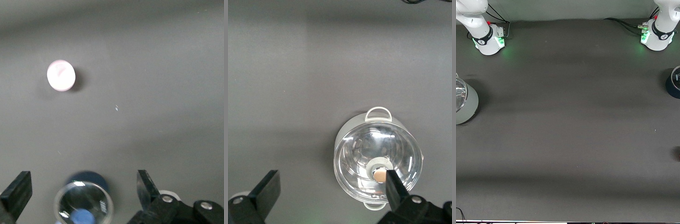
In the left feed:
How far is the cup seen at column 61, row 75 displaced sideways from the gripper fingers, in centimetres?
left 8.9 cm
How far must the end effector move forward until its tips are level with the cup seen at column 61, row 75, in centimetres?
35.9 cm
